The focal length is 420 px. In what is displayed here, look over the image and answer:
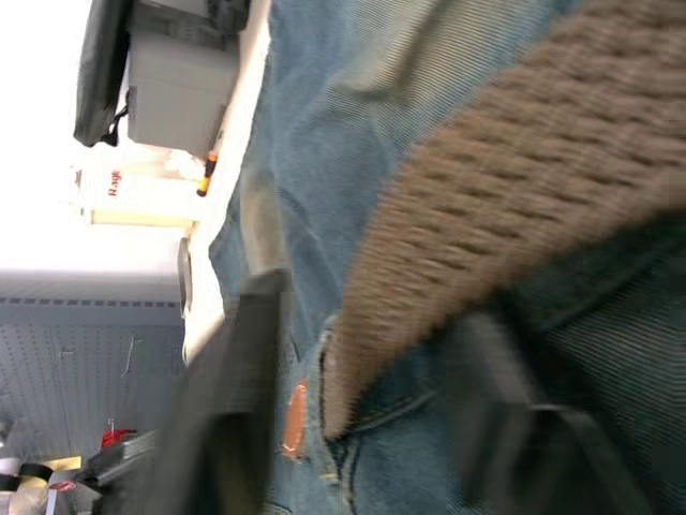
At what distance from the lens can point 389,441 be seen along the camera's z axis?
0.106 m

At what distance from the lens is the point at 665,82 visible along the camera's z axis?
62 mm

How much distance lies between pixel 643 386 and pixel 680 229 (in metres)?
0.027

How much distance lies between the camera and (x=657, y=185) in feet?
0.200

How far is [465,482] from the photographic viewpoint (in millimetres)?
69

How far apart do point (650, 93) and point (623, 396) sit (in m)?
0.049

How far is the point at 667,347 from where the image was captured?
6.8 cm

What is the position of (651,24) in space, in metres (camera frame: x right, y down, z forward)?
(0.047, -0.035, 0.063)

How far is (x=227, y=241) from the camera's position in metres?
0.390

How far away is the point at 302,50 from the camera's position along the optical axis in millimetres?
195

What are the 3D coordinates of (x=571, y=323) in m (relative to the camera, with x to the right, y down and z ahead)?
(0.042, 0.013, 0.076)

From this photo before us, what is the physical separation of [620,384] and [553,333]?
0.043ft

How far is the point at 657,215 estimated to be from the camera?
0.061 metres

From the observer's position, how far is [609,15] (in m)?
0.065

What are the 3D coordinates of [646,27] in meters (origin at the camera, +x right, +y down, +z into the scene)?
(0.046, -0.035, 0.063)

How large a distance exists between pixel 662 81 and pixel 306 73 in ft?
0.483
